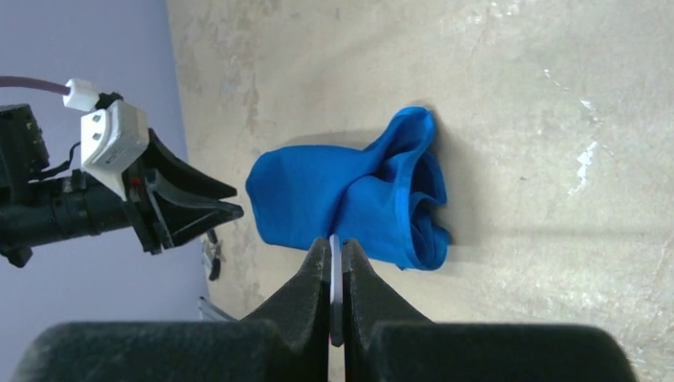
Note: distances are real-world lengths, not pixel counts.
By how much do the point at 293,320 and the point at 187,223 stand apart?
0.364 meters

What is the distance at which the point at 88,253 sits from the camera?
27.86 inches

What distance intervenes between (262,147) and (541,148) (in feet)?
1.127

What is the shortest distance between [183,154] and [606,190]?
735 mm

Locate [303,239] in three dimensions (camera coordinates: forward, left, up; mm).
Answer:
(413, 33, -49)

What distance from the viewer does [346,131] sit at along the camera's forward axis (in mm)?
373

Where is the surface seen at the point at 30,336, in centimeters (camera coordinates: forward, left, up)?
(66.0, 49.4, -23.4)

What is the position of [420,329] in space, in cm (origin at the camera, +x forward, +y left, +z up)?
(3.3, -0.7, -1.1)

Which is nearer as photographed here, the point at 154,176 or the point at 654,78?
the point at 654,78

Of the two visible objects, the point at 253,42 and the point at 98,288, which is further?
the point at 98,288

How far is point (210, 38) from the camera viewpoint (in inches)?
23.24

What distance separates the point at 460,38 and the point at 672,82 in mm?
120

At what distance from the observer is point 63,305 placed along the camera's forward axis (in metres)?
0.686

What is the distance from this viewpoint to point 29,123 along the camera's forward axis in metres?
0.339

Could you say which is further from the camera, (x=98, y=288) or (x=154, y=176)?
(x=98, y=288)

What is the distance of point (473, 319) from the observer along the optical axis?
287mm

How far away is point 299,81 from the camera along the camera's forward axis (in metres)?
0.422

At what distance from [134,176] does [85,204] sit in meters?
0.051

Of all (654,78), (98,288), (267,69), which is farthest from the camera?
(98,288)

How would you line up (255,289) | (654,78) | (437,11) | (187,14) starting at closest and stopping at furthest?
(654,78)
(437,11)
(255,289)
(187,14)

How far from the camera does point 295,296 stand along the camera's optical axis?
9.1 centimetres

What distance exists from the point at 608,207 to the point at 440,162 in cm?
11.0

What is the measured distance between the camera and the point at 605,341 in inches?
1.28
